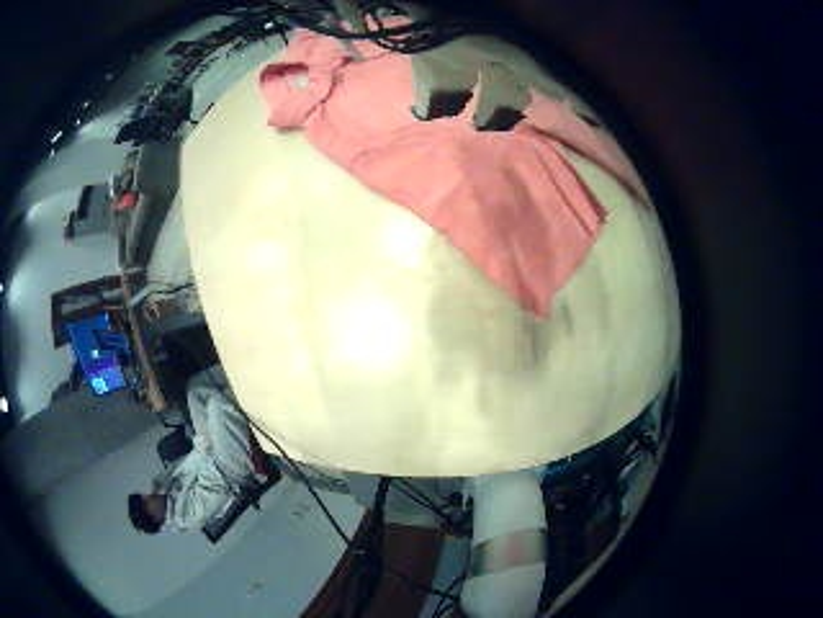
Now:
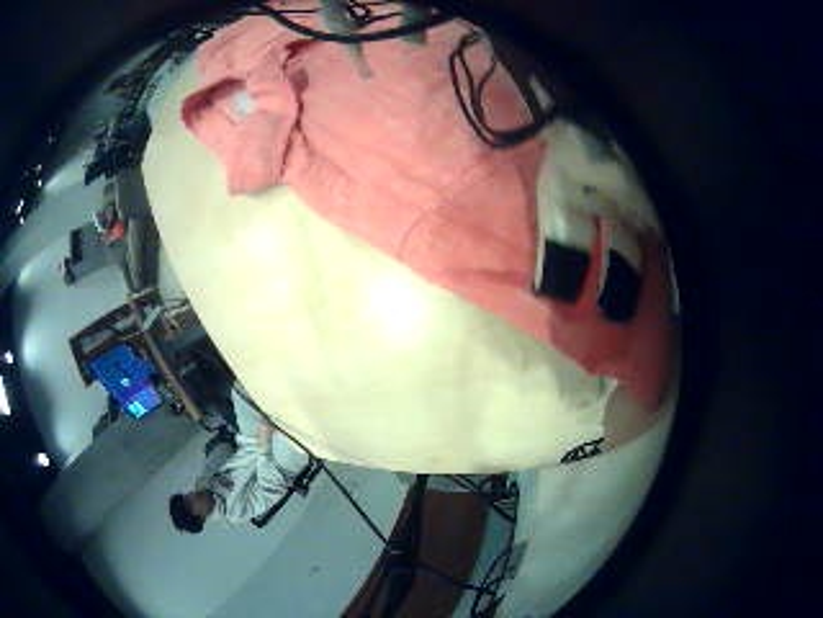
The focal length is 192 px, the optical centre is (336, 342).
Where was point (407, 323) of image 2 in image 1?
[395, 336]
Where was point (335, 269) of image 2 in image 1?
[351, 288]
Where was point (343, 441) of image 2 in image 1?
[319, 440]
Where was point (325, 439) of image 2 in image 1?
[301, 437]
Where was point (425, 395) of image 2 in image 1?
[400, 395]
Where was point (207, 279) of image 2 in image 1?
[227, 271]
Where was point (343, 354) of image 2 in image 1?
[340, 355]
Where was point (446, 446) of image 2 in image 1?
[412, 446]
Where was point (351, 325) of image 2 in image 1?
[352, 332]
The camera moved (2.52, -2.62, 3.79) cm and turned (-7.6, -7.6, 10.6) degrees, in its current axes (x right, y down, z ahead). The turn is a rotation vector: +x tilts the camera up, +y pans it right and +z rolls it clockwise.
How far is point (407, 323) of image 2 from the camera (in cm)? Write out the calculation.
Match in image 1: (395, 336)
Lens distortion: small
Without the rotation = (395, 336) rotated by (7.6, 7.6, -10.6) degrees = (421, 295)
Shift in y = 295 - 323 = -28 px
Pixels from centre = 295 - 342 = -47 px
Depth = (focal length * move down - pixels from centre * move ahead) / shift = (192 * (-2.62) - (-47) * 3.79) / (-28) = (-503.04 - (-178.13)) / (-28) = -324.91 / (-28) = 11.6 cm
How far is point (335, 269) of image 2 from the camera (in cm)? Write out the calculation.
Match in image 1: (351, 288)
Lens distortion: small
Without the rotation = (351, 288) rotated by (7.6, 7.6, -10.6) degrees = (365, 254)
Shift in x = 365 - 335 = 30 px
Pixels from centre = 365 - 336 = 29 px
Depth = (focal length * move right - pixels from centre * move ahead) / shift = (192 * 2.52 - 29 * 3.79) / 30 = (483.84 - 109.91) / 30 = 373.93 / 30 = 12.5 cm
